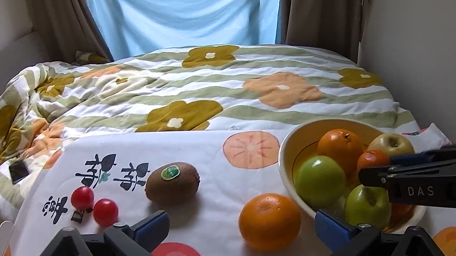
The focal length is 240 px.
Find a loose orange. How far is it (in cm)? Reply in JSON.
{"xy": [269, 221], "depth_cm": 19.9}
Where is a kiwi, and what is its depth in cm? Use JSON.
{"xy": [172, 182], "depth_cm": 24.5}
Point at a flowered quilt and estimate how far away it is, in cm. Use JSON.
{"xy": [214, 89], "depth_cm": 81.7}
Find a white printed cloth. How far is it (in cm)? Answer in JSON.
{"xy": [214, 158], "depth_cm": 31.8}
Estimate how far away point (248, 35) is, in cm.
141.2
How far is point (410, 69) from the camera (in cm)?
81.9
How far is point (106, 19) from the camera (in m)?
1.202
